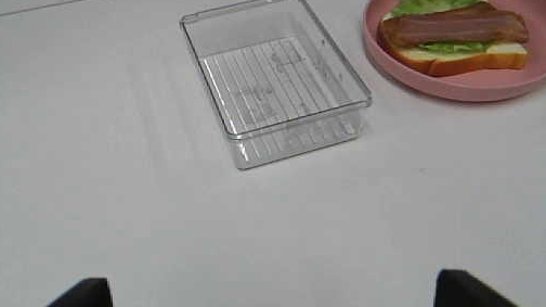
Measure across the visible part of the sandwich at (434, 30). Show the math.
Actual size ~ 15.0 cm
Opposite edges: (378, 30), (527, 30)
Size in pixels = 527 - 378 = 149 px
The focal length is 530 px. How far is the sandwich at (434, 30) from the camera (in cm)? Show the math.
Distance = focal length * actual size / size in pixels = 530 * 15.0 / 149 = 53.4 cm
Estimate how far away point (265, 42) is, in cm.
59.9
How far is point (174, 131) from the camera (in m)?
0.511
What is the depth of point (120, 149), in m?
0.498
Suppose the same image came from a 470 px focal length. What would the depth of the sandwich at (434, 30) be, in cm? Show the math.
Distance = focal length * actual size / size in pixels = 470 * 15.0 / 149 = 47.3 cm
